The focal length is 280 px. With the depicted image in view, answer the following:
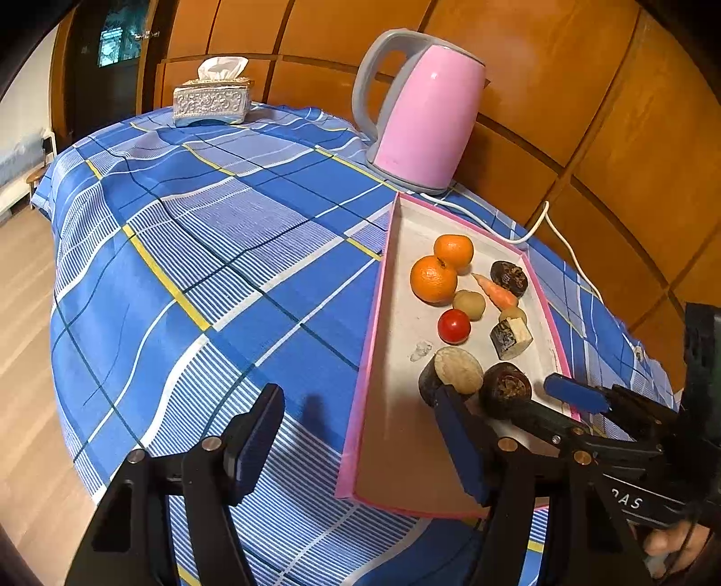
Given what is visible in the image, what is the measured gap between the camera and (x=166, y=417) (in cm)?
13.5

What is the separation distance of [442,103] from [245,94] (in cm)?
39.8

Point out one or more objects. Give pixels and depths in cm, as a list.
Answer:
- cherry tomato (454, 326): 19.6 cm
- pink electric kettle (424, 117): 30.0 cm
- silver tissue box (212, 102): 38.3 cm
- pink-rimmed white tray (365, 406): 12.7 cm

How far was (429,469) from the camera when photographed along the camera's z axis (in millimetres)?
143

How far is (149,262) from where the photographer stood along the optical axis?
0.174 m

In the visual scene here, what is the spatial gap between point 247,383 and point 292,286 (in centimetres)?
8.3

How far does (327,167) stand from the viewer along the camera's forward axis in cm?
36.1

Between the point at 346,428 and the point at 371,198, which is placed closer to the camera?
the point at 346,428

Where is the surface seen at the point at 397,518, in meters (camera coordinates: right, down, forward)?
(0.022, 0.115, 0.125)

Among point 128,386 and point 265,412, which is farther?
point 128,386

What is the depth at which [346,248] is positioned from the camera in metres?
0.252

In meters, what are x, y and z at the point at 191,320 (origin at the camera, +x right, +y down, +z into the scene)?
(-0.110, 0.004, 0.161)

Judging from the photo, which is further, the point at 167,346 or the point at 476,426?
the point at 167,346

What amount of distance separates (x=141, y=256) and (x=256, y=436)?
0.636ft

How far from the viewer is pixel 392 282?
23.3cm

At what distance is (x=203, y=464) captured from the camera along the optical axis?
62 mm

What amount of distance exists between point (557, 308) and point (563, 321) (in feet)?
0.074

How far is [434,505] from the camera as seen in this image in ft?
0.421
